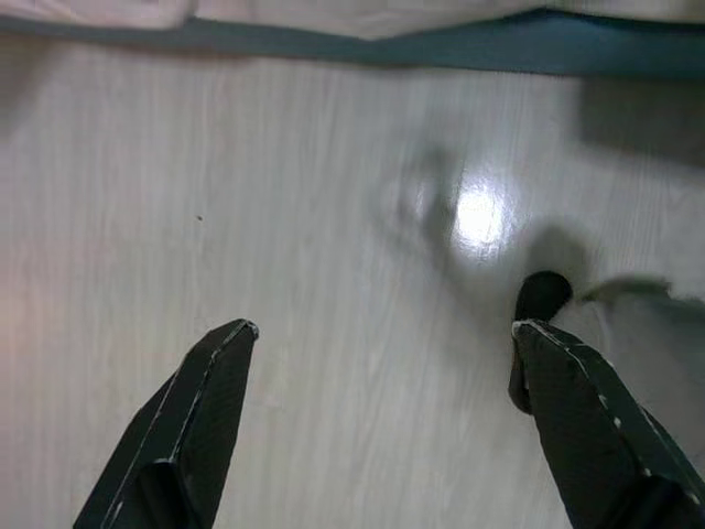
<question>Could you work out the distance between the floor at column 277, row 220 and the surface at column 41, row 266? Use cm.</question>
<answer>Approximately 49.7 cm.</answer>
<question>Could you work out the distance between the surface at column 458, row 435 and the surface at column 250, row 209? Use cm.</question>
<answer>Approximately 49.7 cm.</answer>
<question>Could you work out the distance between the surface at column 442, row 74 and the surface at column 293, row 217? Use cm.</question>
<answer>Approximately 31.0 cm.</answer>
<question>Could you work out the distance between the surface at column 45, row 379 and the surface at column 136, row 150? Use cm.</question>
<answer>Approximately 50.0 cm.</answer>
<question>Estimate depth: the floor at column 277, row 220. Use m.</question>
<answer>Approximately 0.729 m.</answer>
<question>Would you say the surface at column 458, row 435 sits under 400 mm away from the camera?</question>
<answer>no</answer>
